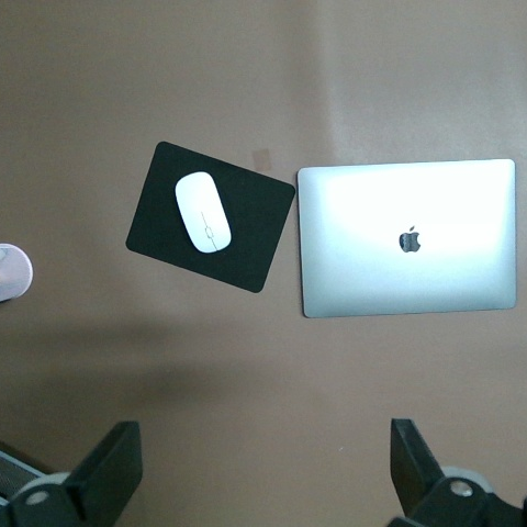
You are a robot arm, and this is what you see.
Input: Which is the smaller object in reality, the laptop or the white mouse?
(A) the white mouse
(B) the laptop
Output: (A) the white mouse
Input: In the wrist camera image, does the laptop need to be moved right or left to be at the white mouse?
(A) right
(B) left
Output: (B) left
